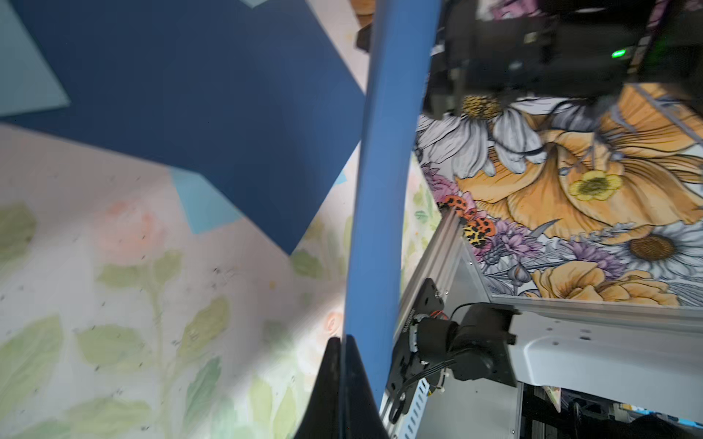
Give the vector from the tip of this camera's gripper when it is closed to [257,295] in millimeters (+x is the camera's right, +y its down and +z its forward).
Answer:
(-87, 28, 153)

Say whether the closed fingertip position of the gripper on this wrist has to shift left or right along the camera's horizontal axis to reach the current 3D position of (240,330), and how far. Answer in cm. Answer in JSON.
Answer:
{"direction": "left", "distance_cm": 9.8}

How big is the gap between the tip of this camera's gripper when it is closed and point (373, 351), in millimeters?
34

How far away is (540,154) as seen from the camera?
1.503 feet

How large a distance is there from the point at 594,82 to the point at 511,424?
0.79m

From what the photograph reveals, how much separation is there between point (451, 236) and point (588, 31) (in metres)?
0.44

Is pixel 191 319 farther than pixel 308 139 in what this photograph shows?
No

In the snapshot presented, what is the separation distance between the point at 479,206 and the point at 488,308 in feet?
1.01

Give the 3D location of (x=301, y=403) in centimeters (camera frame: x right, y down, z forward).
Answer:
(-4.6, 19.1, 26.3)

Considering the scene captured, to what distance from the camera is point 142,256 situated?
19.2 centimetres

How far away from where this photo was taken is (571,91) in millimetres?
200

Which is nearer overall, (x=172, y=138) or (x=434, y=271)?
(x=172, y=138)

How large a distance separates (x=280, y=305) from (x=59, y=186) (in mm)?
193

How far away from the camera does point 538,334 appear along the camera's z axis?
277 millimetres

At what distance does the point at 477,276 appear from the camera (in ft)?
2.09

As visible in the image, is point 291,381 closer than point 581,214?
Yes

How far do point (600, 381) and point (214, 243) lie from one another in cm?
40.2

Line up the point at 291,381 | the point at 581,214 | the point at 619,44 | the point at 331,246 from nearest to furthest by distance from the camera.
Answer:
1. the point at 619,44
2. the point at 291,381
3. the point at 331,246
4. the point at 581,214

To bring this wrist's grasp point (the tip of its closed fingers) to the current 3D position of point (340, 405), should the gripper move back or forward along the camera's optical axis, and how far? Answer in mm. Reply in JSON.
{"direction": "back", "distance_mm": 32}

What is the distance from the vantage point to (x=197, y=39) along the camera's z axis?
0.817ft

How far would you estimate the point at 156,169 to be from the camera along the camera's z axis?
20.8 cm

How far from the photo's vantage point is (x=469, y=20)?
0.19 meters

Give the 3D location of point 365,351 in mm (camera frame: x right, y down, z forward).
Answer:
(10, 61, 115)

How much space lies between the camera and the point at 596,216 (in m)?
0.46

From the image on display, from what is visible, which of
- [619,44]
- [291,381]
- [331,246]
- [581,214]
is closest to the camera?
[619,44]

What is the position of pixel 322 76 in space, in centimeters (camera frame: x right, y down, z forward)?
(-3.2, -18.9, 36.5)

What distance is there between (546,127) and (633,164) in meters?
0.14
